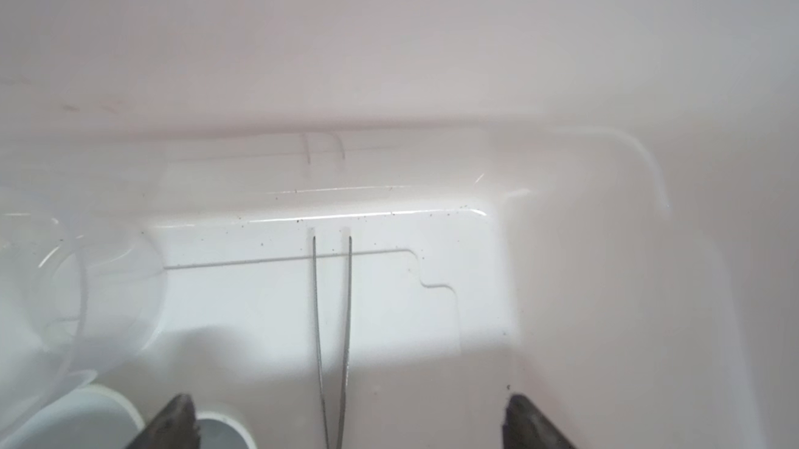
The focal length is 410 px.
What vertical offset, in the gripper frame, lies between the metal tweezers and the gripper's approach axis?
4.6 in down
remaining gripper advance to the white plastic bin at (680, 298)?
1.7 in
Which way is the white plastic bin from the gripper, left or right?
right
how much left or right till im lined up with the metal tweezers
0.2 in left
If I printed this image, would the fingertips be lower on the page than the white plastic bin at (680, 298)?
yes
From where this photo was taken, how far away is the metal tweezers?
8.2 in
